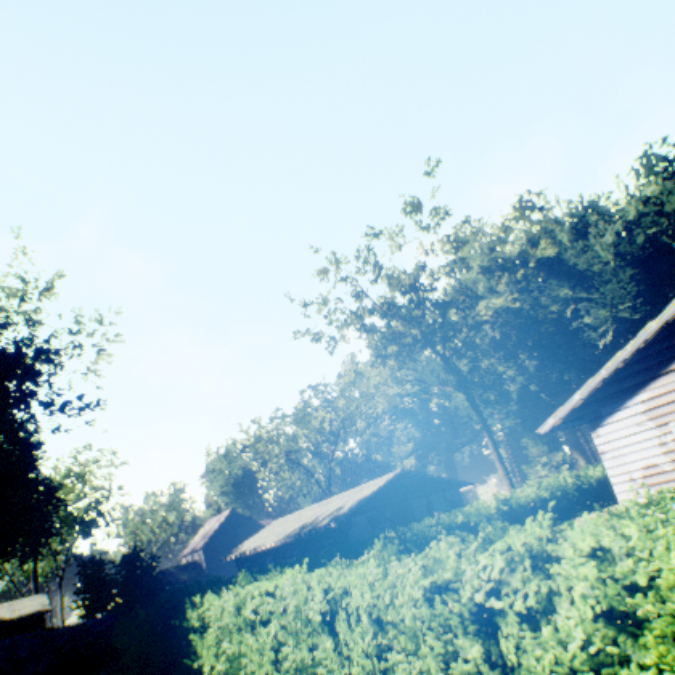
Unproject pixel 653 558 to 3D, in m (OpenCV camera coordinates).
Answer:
(2.88, 2.03, 4.39)

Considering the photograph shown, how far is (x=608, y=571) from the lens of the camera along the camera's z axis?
178 inches

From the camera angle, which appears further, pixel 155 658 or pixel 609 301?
pixel 609 301

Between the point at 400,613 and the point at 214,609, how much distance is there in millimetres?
7725

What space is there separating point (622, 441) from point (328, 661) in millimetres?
10110

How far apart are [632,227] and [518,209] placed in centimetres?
3395

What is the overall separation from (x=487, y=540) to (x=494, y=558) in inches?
29.9

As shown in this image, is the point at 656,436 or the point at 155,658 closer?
the point at 656,436

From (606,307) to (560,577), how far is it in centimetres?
6173

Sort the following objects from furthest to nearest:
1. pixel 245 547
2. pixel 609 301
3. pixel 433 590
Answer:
pixel 609 301 → pixel 245 547 → pixel 433 590

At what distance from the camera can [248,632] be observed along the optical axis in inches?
445

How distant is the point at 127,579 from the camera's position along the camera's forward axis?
24821 millimetres

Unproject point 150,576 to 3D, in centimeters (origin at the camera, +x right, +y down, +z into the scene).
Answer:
(-965, 1245, 2546)

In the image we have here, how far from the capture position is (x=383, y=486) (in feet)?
107

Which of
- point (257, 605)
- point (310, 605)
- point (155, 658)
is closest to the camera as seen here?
point (310, 605)

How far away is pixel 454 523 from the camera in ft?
83.2

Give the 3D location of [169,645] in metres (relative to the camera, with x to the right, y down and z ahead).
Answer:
(-5.62, 10.38, 16.21)

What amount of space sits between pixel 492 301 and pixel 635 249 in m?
16.5

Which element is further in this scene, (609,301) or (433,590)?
(609,301)

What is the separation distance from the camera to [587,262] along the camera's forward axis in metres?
63.0

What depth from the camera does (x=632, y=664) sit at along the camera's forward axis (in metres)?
4.13

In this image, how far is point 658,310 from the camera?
196 feet

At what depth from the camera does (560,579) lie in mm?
4748
